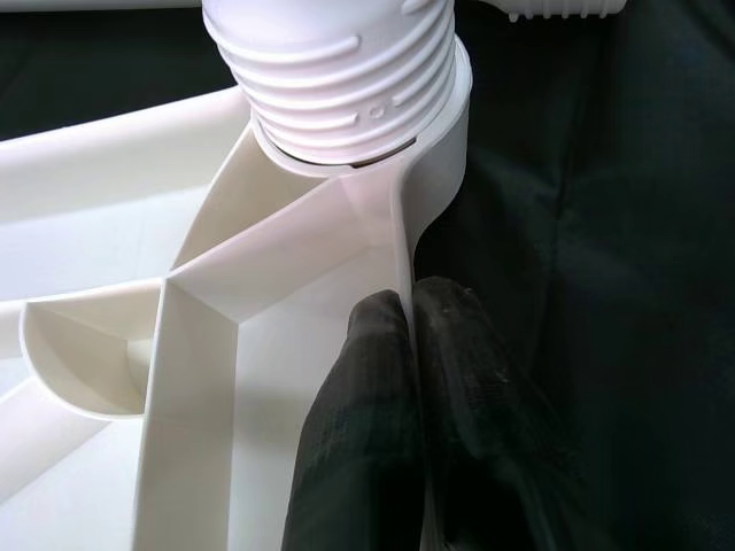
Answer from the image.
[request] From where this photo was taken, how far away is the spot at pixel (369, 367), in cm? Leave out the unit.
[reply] 6.6
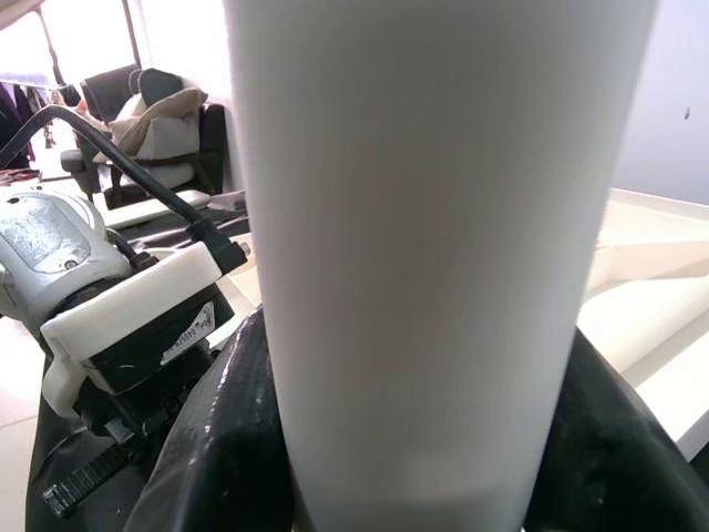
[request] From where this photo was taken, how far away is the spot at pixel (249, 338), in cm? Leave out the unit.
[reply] 7.0
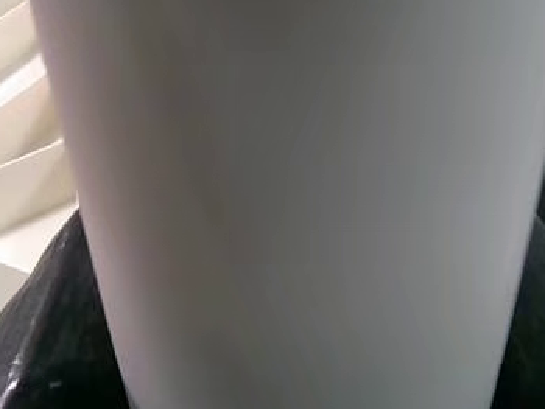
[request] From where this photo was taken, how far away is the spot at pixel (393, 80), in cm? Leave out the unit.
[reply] 4.9
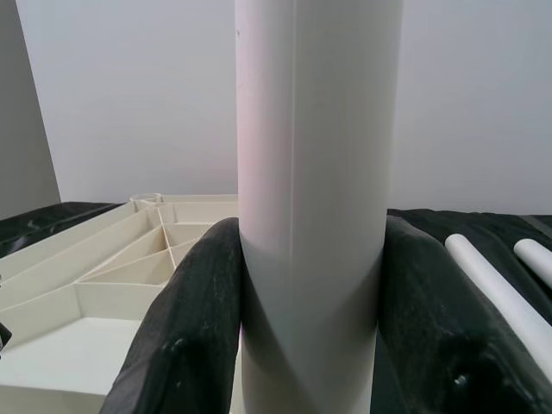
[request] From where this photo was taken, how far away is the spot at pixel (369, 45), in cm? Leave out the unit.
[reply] 6.5
